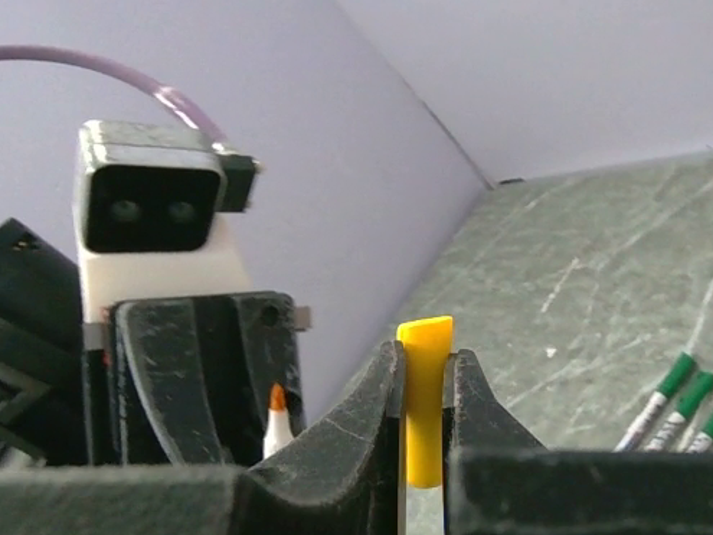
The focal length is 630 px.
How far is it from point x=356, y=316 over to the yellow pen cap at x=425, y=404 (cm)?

roughly 79 cm

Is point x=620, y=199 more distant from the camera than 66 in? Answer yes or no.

no

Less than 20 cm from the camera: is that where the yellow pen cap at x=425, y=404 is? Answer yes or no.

yes

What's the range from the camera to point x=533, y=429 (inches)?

roughly 22 in

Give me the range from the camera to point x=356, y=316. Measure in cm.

roughly 90 cm

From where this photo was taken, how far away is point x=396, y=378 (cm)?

roughly 12 cm

